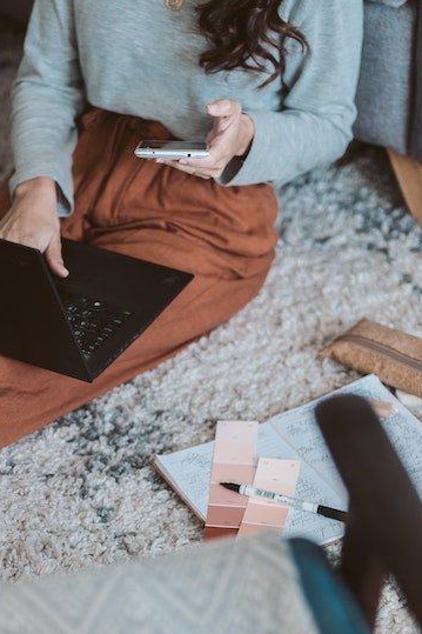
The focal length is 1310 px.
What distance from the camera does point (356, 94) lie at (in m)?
1.94

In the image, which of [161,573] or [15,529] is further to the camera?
[15,529]

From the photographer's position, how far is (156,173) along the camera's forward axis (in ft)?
5.88

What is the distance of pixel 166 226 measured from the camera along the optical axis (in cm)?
177

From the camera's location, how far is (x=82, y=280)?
1.68 m

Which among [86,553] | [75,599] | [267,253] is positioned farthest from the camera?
[267,253]

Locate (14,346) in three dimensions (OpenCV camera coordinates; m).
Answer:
(-0.23, 0.03, 1.56)

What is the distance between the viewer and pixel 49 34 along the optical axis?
1795 mm

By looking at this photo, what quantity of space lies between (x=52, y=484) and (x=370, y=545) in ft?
2.56

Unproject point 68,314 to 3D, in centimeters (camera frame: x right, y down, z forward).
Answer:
(-18, 0, 164)

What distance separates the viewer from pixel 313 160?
5.81ft

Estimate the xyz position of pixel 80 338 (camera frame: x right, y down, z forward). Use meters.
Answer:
(-0.16, 0.03, 1.61)

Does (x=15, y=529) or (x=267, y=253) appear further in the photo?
(x=267, y=253)

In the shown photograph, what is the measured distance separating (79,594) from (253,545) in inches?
5.1

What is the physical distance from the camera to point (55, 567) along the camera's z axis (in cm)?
149

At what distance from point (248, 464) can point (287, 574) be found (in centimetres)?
71

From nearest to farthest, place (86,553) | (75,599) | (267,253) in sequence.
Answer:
(75,599) → (86,553) → (267,253)

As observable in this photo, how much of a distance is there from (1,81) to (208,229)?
2.33 feet

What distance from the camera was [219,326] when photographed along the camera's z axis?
184 centimetres

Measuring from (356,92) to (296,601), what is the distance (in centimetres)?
120

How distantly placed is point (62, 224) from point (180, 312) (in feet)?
0.70

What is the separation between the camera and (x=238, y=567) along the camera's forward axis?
88 cm
